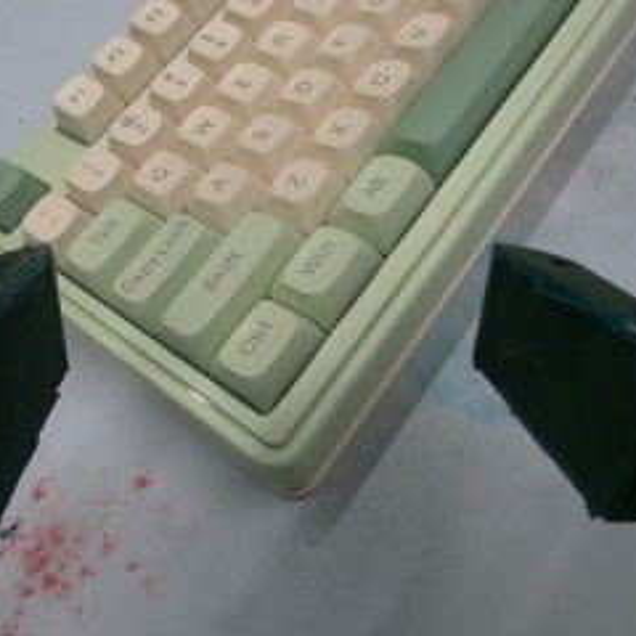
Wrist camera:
### If a grasp were aimed at the exact centre of this view, on which side of the long green spacebar would the gripper close, right or left?
Left

### In the camera's view, should the gripper head left or right to get from the Ctrl key seen at (271,348) to the long green spacebar?
Right

